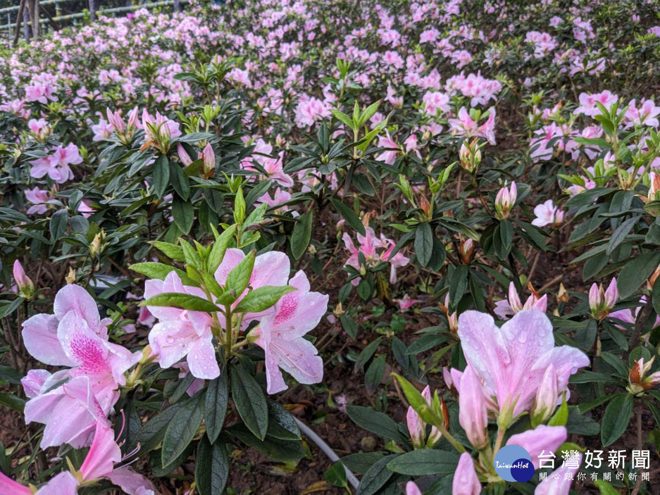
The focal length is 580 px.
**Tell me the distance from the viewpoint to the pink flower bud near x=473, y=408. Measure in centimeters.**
About 30.0 centimeters

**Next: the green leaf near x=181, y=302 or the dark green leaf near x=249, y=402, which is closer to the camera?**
The green leaf

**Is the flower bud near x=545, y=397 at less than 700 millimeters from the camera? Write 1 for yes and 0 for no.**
1

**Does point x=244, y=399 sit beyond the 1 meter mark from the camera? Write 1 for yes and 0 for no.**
0

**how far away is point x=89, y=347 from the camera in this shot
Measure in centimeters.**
About 38.5 centimeters

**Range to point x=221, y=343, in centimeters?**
About 39.3 centimeters

